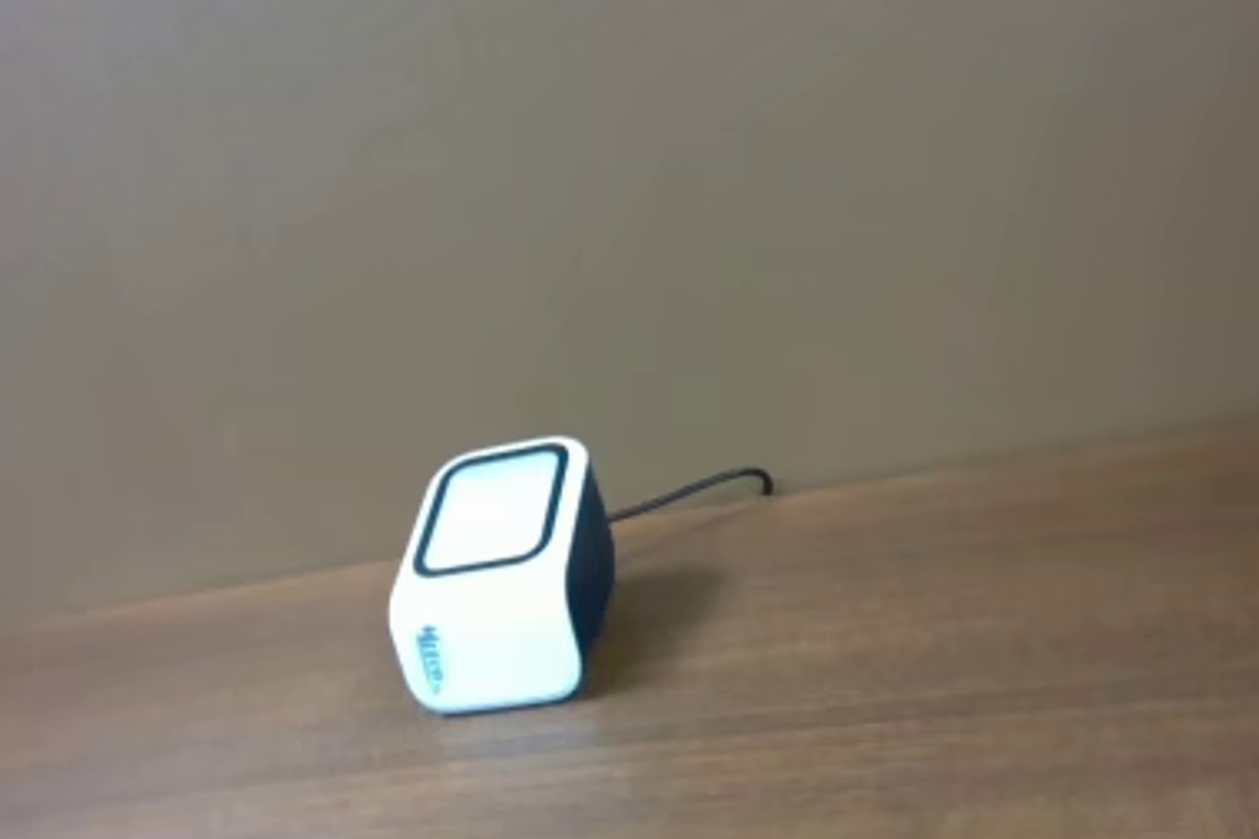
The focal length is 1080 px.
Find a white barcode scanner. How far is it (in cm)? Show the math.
Pixel: (510, 556)
Edge pixels: (395, 591), (611, 561)
Apparent span = √((611 - 395)² + (591 - 561)²) = 218 px
Actual span ≈ 10.3 cm
Depth = focal length · actual span / apparent span = 1080 · 10.3 / 218 = 51.0 cm
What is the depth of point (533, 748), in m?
0.469
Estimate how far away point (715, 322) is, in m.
0.596
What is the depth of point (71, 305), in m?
0.651
